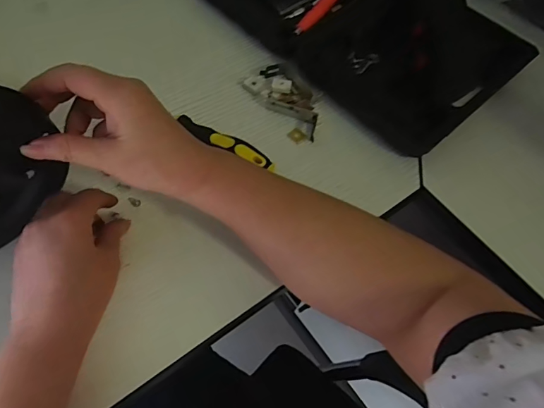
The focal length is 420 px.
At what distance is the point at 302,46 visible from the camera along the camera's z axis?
1.470 ft

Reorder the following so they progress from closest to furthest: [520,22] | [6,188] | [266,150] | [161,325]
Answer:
[6,188] → [161,325] → [266,150] → [520,22]

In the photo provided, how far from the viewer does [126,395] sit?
28.9 cm

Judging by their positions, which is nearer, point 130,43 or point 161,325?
point 161,325

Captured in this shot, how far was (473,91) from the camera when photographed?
411 millimetres

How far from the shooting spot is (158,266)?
334mm

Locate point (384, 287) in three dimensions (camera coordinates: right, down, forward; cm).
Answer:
(7.6, 5.8, 30.5)

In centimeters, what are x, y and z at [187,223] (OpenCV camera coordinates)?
(-7.3, 1.7, 35.1)

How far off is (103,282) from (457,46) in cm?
37.8

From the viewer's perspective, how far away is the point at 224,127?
0.401 meters

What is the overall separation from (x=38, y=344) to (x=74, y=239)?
6.3cm

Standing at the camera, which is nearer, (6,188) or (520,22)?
(6,188)

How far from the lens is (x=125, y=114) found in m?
0.244

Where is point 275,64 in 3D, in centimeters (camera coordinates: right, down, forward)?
(0.3, -14.8, 43.7)

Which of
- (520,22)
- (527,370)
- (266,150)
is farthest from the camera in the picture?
(520,22)

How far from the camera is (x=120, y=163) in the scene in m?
0.256

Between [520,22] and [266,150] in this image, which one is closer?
[266,150]

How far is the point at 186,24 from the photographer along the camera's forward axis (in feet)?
1.516

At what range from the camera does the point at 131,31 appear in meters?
0.458

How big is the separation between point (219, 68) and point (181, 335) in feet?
0.895

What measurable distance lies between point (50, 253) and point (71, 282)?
23mm

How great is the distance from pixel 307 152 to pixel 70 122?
0.215 meters

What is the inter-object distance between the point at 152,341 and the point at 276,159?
19.2 cm
